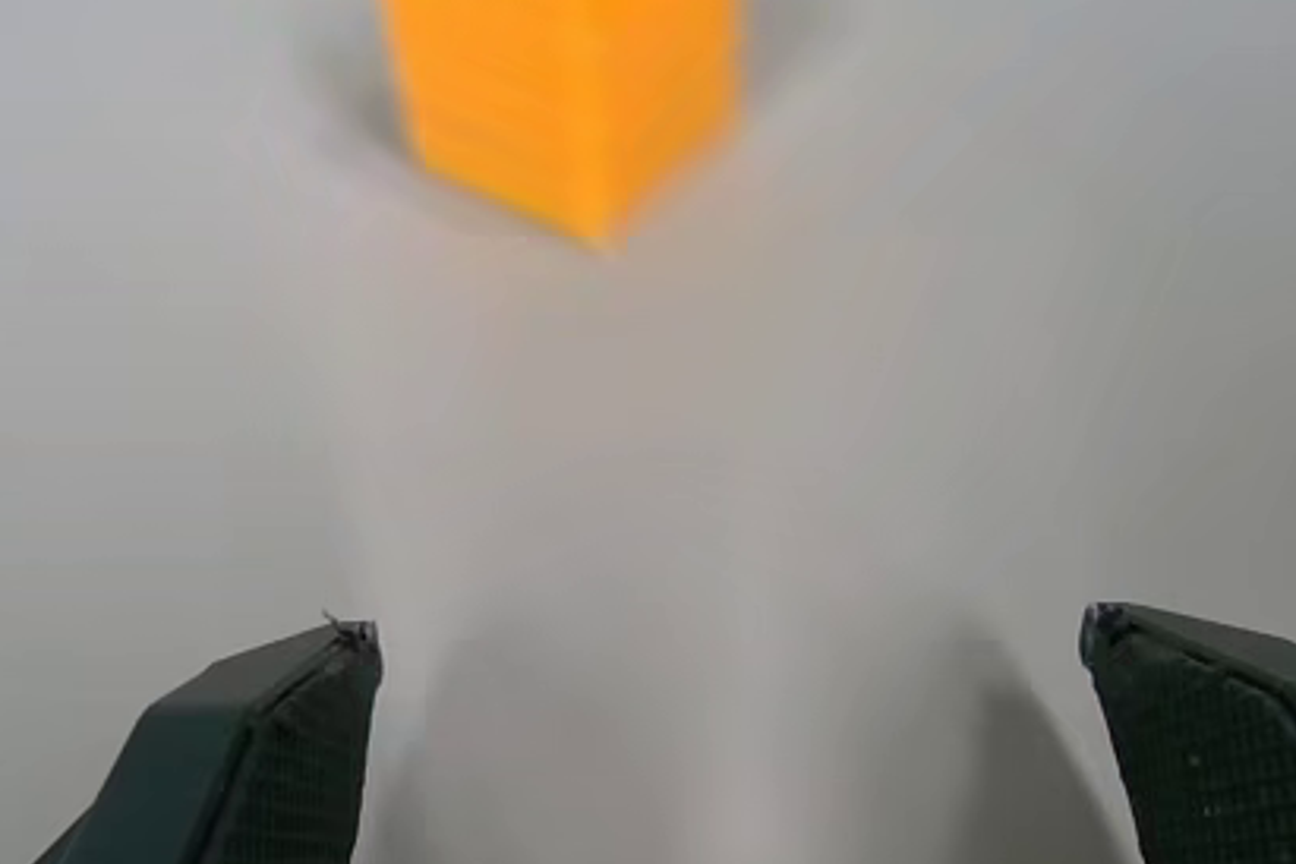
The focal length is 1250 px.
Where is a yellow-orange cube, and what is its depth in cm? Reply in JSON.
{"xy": [556, 14], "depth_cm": 12.1}
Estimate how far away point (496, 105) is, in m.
0.134
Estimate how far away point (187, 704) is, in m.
0.076
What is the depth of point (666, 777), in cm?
10.6
